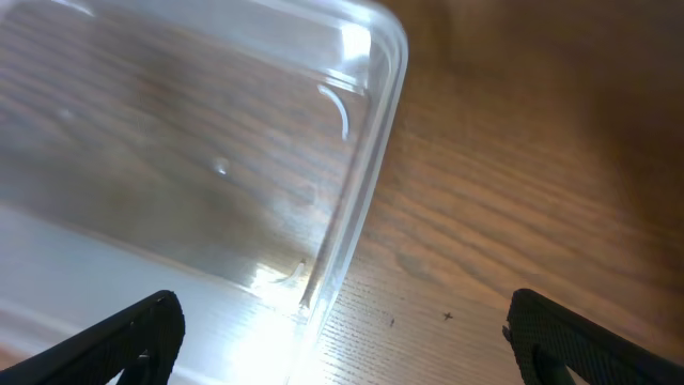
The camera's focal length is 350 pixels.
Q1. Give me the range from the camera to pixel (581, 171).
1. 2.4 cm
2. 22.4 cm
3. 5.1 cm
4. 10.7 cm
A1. 2

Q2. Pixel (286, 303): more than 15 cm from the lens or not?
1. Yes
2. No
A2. 1

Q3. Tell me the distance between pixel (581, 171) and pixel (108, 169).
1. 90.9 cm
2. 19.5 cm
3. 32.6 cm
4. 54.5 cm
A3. 3

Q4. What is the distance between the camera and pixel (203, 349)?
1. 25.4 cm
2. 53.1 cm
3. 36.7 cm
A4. 1

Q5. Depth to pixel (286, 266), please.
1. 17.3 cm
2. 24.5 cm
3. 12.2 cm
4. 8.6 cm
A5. 2

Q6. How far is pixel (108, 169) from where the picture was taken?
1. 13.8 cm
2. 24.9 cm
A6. 2

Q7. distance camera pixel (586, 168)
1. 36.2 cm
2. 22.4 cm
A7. 2

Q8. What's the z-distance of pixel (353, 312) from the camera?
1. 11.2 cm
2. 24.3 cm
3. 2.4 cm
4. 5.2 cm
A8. 2

